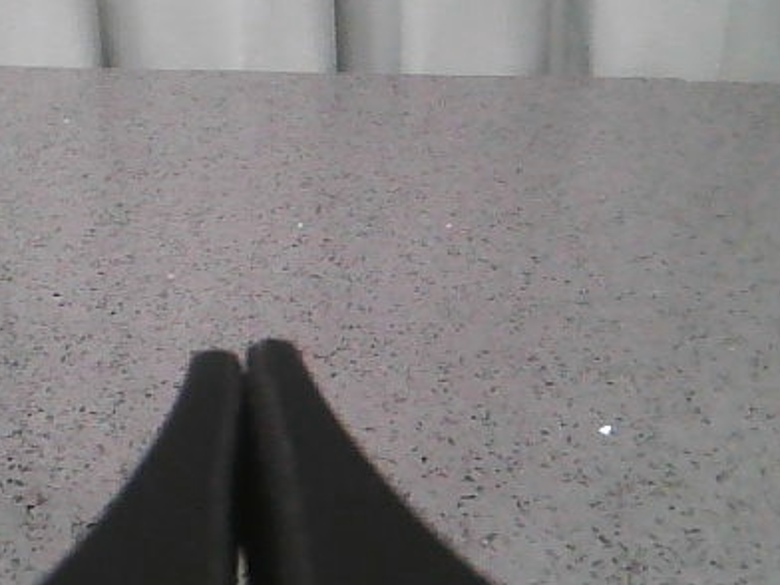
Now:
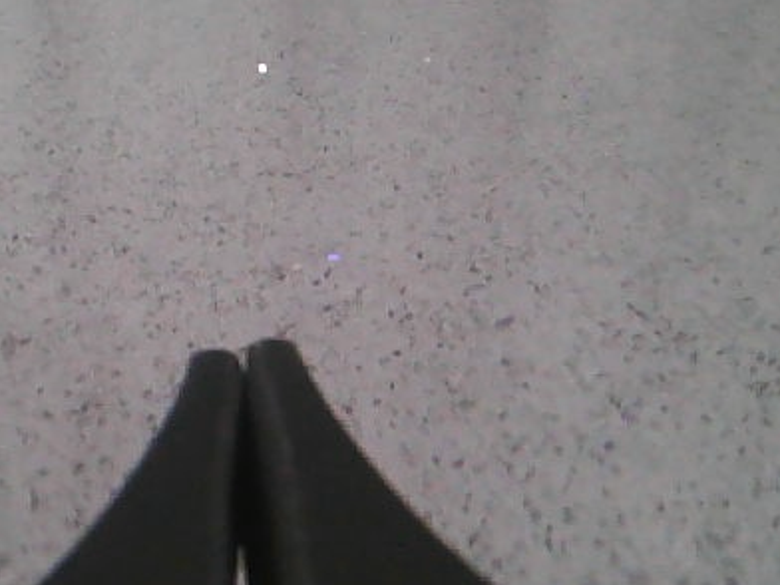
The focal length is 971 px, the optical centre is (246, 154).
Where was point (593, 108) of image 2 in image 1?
[592, 296]
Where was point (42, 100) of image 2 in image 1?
[106, 248]
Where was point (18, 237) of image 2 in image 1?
[85, 408]
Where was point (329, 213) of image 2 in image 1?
[350, 402]
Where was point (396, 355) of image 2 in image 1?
hidden
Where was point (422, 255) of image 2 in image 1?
[426, 457]
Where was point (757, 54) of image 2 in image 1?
[748, 241]
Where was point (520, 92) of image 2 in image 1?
[528, 271]
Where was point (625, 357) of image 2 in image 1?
[586, 582]
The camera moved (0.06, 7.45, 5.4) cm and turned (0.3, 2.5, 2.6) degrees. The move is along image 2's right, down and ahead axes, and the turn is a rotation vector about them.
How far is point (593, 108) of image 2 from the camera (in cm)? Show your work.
In image 1: (592, 296)
Lens distortion: small
Without the rotation = (592, 296) rotated by (-0.3, -2.5, -2.6) degrees = (551, 284)
Parallax in y = 284 − 108 = 176 px
Pixels from centre = 284 − 154 = 130 px
Depth = (focal length × move down − pixels from centre × move ahead) ÷ parallax = (971 × 7.45 − 130 × 5.4) ÷ 176 = (7233.95 − 702) ÷ 176 = 6531.95 ÷ 176 = 37.1 cm
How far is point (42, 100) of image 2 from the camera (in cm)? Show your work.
In image 1: (106, 248)
Lens distortion: small
Without the rotation = (106, 248) rotated by (-0.3, -2.5, -2.6) degrees = (67, 261)
Parallax in y = 261 − 100 = 161 px
Pixels from centre = 261 − 154 = 107 px
Depth = (focal length × move down − pixels from centre × move ahead) ÷ parallax = (971 × 7.45 − 107 × 5.4) ÷ 161 = (7233.95 − 577.8) ÷ 161 = 6656.15 ÷ 161 = 41.3 cm
